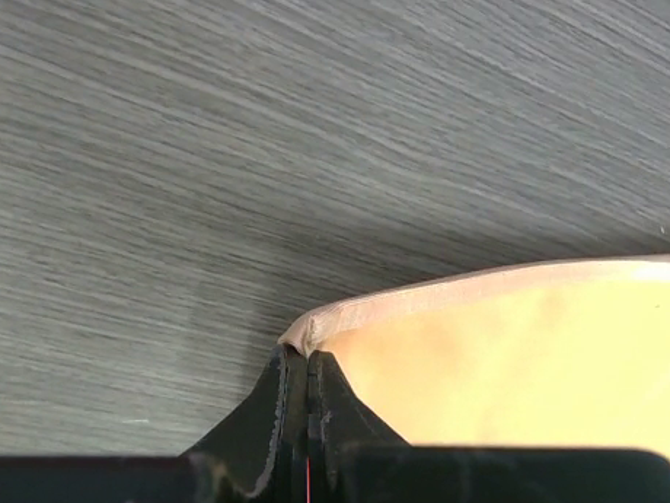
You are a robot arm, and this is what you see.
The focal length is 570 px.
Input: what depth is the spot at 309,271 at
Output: I'd estimate 0.197 meters.
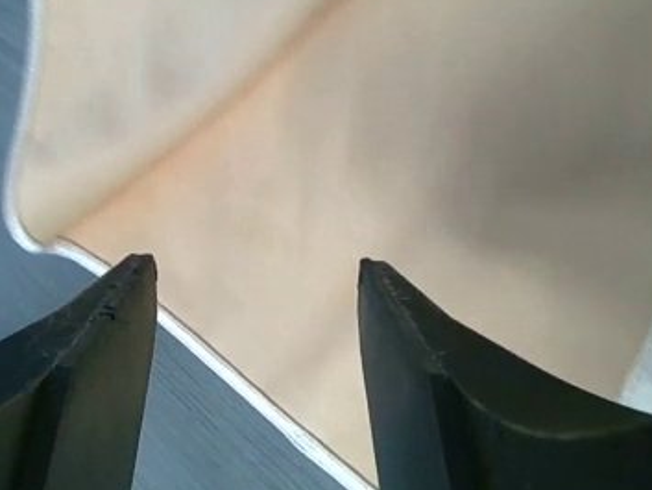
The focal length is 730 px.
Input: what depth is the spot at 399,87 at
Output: I'd estimate 0.166 meters.
